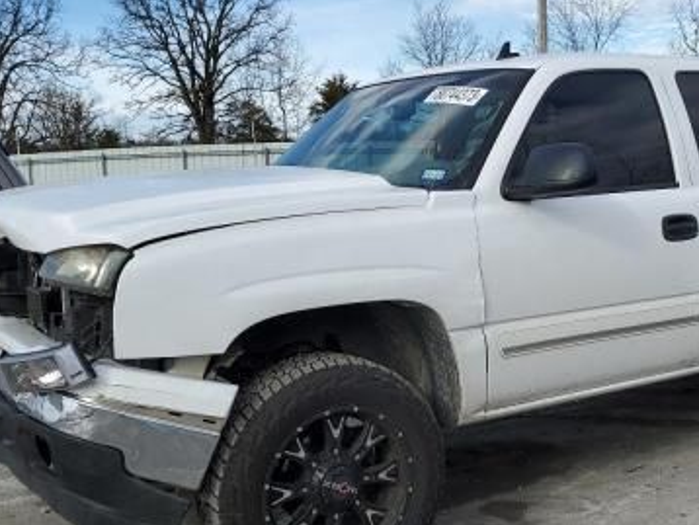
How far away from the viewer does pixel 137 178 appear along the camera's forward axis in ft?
13.5

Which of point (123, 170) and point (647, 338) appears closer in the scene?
point (647, 338)

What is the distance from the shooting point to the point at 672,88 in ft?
14.9

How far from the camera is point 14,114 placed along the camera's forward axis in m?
54.8

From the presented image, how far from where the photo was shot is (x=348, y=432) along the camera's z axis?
3.39m

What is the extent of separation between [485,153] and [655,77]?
1.12 meters

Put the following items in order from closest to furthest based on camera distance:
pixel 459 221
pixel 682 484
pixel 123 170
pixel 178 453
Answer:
pixel 178 453
pixel 459 221
pixel 682 484
pixel 123 170

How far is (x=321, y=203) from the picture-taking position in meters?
3.48

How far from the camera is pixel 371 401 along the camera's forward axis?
3370 millimetres

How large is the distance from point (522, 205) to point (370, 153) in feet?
2.49

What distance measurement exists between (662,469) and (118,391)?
2.75 meters

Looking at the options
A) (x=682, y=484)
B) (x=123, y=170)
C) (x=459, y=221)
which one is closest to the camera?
(x=459, y=221)

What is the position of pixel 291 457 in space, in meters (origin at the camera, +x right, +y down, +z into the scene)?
(-0.18, 0.62, 3.29)

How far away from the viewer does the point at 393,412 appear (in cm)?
341

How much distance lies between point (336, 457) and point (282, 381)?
32 centimetres

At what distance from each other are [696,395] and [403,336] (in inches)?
120

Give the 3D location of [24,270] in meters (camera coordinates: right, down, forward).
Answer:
(-1.24, 0.04, 4.15)

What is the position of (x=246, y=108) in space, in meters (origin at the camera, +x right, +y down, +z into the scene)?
(-4.83, -7.33, 51.24)

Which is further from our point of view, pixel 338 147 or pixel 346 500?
pixel 338 147

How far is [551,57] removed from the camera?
14.2 ft

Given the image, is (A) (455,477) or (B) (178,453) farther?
(A) (455,477)

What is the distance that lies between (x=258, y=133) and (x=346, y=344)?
1791 inches

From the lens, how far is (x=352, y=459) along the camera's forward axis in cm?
338
